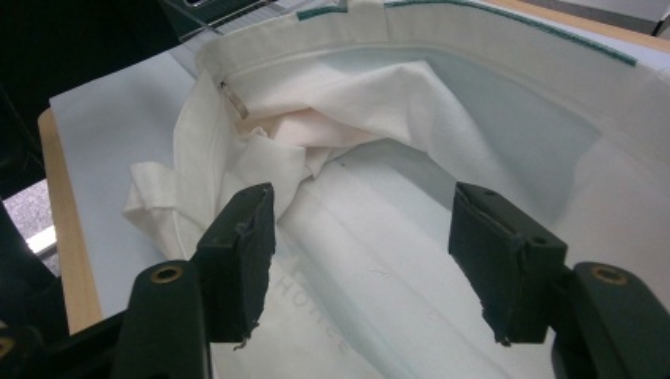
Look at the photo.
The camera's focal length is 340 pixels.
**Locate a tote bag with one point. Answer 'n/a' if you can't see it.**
<380, 101>

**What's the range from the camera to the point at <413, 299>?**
~20.6cm

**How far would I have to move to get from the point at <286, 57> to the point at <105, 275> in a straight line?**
~21.4cm

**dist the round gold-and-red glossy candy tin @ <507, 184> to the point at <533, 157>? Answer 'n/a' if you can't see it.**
n/a

